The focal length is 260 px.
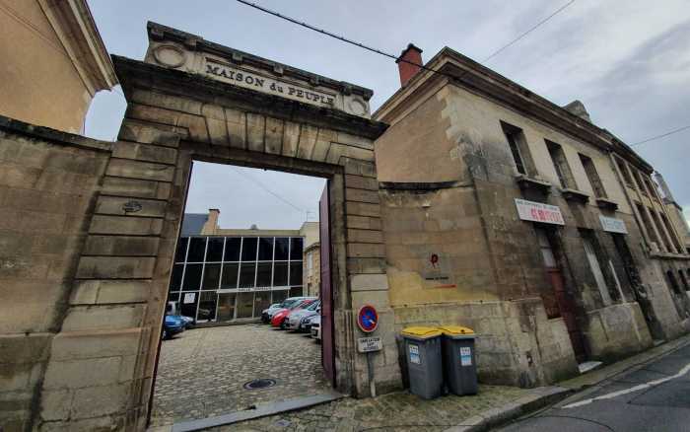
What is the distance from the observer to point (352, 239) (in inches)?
207

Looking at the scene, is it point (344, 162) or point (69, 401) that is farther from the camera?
point (344, 162)

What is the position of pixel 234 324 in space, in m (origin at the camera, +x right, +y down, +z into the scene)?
(-8.52, 8.30, 19.80)

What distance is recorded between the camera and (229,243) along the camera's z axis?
23.1 m

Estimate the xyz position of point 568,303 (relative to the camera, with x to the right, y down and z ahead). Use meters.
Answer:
(5.82, 2.27, 6.71)

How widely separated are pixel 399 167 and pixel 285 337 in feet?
27.1

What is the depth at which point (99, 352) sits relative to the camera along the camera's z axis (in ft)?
10.8

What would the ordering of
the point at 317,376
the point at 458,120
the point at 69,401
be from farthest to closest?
the point at 458,120 > the point at 317,376 > the point at 69,401

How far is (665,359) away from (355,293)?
27.8 ft

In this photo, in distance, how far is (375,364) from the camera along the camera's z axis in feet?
15.4

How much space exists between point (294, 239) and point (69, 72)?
19.7m

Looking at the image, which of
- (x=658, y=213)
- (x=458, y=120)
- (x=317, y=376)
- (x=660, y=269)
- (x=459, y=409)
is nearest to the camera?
(x=459, y=409)

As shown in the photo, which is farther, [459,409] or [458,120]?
[458,120]

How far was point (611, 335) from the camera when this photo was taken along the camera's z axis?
22.6 feet

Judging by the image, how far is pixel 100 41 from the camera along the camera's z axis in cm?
769

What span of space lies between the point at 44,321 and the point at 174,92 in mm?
3921

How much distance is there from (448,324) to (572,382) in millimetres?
2750

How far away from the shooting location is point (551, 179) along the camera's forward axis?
811 cm

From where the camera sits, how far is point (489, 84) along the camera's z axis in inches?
298

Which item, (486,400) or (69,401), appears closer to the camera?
(69,401)

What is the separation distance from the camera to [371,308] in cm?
485

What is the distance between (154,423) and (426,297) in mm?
4961

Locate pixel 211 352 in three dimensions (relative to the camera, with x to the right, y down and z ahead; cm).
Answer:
(-442, 452, 852)
